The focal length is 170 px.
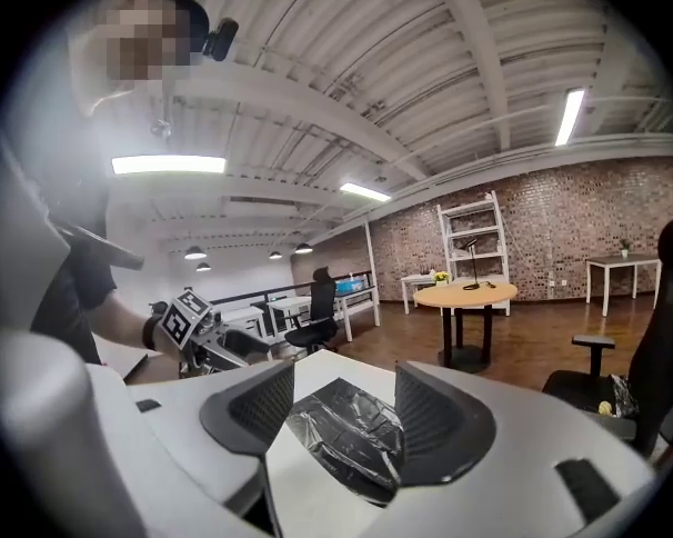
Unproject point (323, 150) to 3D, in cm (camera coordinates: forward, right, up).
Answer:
(234.2, -21.9, 186.7)

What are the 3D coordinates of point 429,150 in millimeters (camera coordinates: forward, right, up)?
(2449, 1662, 2192)

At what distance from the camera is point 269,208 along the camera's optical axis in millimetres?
3381

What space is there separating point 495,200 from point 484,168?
3.303 feet

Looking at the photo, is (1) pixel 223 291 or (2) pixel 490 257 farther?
(1) pixel 223 291

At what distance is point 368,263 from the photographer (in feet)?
15.913

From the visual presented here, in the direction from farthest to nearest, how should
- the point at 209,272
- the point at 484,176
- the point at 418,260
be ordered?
1. the point at 209,272
2. the point at 418,260
3. the point at 484,176

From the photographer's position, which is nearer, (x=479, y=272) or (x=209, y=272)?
(x=479, y=272)

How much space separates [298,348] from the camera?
99.67 inches

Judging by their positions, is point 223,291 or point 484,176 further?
point 223,291

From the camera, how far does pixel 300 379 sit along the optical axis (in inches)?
20.70

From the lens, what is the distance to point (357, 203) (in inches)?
166.54

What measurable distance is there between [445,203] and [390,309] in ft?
8.961

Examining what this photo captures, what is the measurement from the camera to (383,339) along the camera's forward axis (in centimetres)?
236.5

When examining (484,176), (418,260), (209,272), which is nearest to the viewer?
(484,176)

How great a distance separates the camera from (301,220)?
5.161m

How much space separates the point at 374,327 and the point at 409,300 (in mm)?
1555

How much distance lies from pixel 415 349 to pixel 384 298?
8.822 ft

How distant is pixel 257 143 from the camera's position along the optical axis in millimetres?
1927

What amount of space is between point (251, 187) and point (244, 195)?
0.182 meters

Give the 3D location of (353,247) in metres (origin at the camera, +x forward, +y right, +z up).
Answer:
(5.218, 0.539, 0.684)

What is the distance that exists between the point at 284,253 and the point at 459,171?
6.295 m

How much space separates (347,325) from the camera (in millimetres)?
2501
